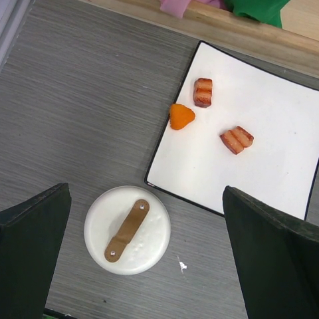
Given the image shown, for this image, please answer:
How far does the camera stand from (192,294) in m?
0.331

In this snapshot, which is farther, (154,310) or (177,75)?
(177,75)

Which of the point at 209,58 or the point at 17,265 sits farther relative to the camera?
the point at 209,58

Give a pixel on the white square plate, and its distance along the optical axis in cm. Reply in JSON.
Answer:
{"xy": [269, 166], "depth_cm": 35.7}

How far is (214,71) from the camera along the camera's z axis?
36.5cm

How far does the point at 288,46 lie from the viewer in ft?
1.154

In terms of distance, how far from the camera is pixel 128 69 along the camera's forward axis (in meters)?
0.368

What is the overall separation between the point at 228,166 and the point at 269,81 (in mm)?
138

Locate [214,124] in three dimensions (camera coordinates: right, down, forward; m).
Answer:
(0.075, -0.047, 0.357)

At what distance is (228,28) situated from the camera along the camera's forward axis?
34.9cm

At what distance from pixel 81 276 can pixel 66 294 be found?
2.8cm

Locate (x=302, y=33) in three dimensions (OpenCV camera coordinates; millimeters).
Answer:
(217, -191, 400)

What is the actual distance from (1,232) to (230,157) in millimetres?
312

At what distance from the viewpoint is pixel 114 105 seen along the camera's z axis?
35.8 centimetres

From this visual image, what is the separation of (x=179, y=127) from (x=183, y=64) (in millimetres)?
103

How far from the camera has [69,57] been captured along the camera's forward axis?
1.188ft

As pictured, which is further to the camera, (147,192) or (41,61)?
(41,61)

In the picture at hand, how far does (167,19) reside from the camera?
1.198 ft
